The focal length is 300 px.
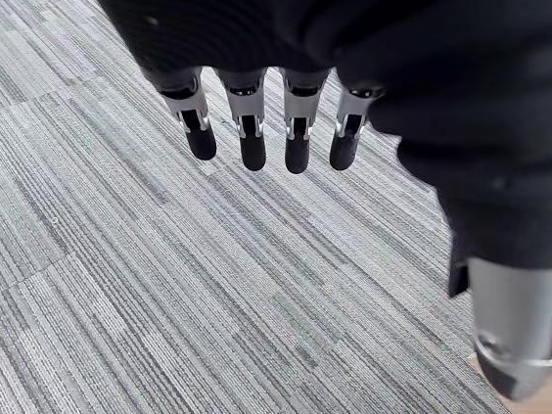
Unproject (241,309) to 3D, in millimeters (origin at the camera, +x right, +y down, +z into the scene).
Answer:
(-64, 191, 542)

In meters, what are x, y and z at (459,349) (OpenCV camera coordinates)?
(0.360, 0.281, 0.558)

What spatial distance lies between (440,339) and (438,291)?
103 mm

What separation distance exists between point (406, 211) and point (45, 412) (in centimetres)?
79.3

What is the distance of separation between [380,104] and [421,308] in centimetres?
65.1

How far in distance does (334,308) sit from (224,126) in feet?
1.81

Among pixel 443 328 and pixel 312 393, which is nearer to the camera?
pixel 312 393

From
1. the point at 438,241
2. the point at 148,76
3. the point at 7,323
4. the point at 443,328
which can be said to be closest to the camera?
the point at 148,76

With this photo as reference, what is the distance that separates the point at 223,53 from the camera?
6.7cm

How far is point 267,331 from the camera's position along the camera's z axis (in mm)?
526

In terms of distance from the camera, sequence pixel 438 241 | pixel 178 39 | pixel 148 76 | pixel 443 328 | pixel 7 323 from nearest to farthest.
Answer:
pixel 178 39, pixel 148 76, pixel 7 323, pixel 443 328, pixel 438 241

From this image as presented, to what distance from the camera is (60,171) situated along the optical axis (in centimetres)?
65.7

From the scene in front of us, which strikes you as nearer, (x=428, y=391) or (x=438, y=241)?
(x=428, y=391)

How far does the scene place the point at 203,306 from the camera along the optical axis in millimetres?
535

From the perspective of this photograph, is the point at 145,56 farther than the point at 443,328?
No

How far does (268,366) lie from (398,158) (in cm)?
51.5

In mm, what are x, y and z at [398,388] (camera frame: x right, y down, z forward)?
(217, 320, 502)

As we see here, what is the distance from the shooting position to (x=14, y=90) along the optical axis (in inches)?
30.73

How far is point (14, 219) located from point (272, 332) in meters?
0.53

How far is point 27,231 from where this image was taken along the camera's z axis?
0.57 m

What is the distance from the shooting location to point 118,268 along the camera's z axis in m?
0.55

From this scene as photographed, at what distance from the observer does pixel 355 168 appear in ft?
2.66

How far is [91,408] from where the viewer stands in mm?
426
